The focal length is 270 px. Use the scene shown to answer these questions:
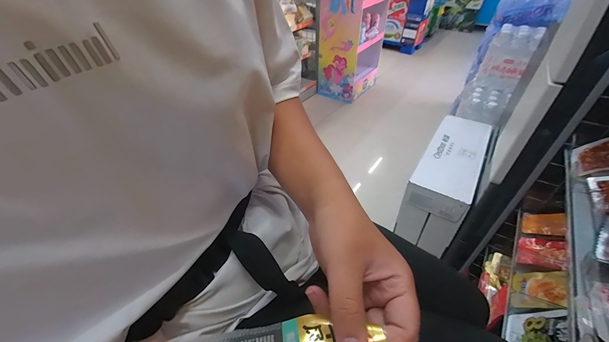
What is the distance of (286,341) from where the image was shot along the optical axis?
0.595ft

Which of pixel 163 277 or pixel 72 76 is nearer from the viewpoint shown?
pixel 72 76

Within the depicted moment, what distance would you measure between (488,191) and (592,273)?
403 millimetres

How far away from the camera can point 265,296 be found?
0.311 metres

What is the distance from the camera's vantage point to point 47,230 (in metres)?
0.149

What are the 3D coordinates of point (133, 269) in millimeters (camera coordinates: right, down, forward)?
(-125, 72, 198)

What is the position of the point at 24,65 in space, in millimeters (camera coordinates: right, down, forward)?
(-128, -48, 124)

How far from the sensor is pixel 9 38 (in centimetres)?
11.7

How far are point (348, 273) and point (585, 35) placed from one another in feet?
2.259

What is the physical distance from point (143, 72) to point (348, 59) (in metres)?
1.945

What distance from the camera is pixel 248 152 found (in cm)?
27.3

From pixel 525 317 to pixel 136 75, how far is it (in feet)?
2.028

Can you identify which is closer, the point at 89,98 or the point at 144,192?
the point at 89,98

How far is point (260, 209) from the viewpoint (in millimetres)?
330

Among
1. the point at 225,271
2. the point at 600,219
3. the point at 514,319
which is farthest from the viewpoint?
the point at 514,319

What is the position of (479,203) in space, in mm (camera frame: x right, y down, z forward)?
(493, 93, 764)

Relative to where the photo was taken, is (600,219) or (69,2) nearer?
(69,2)

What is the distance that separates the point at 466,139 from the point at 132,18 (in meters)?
1.119

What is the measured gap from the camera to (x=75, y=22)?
13.2cm

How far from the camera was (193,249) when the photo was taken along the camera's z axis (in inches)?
9.63

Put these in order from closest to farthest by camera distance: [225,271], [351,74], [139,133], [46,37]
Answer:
[46,37], [139,133], [225,271], [351,74]

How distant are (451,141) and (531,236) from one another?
1.725 ft

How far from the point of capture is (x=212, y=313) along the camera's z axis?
0.278m
